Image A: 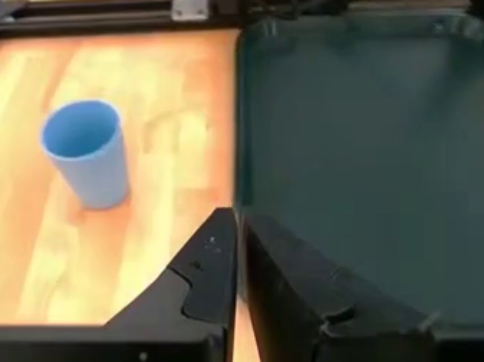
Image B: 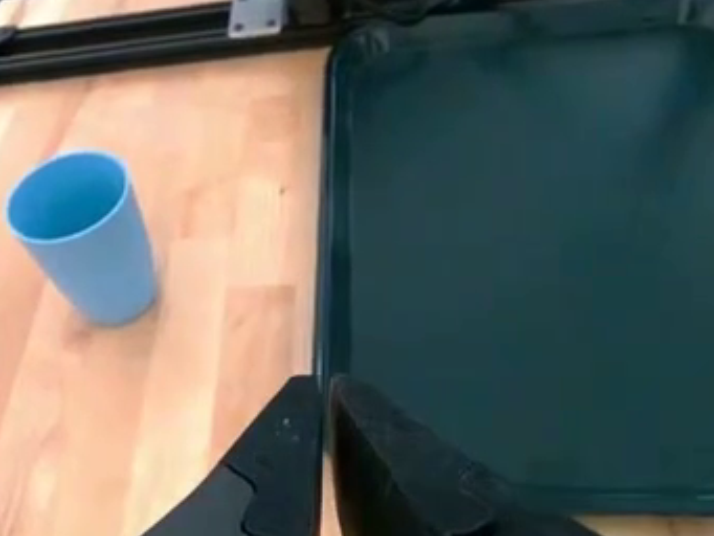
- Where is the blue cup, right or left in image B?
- left
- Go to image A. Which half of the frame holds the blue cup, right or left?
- left
